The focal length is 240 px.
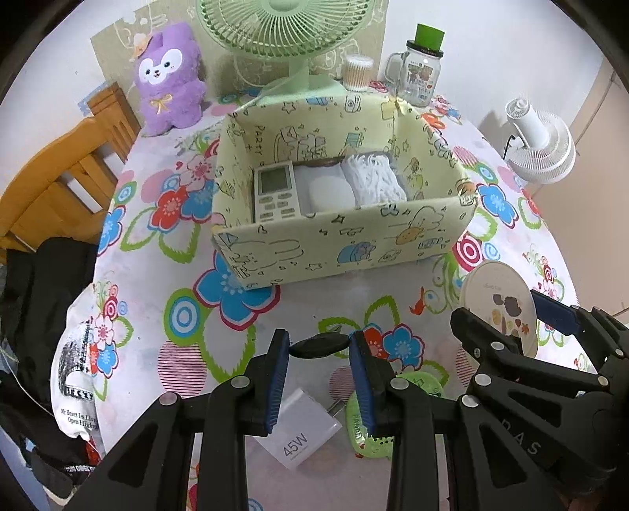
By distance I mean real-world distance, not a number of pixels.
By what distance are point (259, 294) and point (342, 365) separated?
99 mm

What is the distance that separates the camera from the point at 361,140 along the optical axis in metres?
0.244

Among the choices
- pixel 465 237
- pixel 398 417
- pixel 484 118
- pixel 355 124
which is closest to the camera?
pixel 398 417

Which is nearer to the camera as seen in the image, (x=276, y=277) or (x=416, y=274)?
(x=276, y=277)

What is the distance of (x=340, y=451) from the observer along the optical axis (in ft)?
0.543

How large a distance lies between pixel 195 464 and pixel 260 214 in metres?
0.251

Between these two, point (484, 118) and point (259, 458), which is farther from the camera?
point (484, 118)

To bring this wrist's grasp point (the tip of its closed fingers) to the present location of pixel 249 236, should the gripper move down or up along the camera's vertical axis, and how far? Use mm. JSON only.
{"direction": "up", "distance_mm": 57}

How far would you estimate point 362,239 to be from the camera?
6.46 inches

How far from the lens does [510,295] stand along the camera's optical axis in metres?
0.128

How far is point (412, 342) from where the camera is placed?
203 mm

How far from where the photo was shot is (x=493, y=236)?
0.252 metres

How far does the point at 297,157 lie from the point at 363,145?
0.260ft

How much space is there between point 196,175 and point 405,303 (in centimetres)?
30.4

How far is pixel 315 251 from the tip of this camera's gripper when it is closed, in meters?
0.063

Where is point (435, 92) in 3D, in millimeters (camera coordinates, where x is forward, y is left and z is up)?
(420, -296, 452)

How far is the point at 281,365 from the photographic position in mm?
94

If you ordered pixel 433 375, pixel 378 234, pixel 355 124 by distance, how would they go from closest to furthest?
pixel 378 234 < pixel 433 375 < pixel 355 124

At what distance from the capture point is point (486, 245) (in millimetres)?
243

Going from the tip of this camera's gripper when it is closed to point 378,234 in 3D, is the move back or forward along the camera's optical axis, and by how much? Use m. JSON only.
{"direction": "forward", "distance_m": 0.029}

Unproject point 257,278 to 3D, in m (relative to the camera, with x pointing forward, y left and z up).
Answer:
(0.195, 0.049, -0.004)

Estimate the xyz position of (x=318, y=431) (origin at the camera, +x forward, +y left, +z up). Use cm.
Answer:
(15.2, -0.1, -11.7)

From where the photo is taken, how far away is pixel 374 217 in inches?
5.57

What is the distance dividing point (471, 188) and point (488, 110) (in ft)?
2.480

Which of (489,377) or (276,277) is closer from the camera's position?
(489,377)

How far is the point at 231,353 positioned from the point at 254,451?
0.301ft

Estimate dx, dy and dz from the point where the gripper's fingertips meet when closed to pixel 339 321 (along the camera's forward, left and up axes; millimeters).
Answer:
(80, -20, -7)
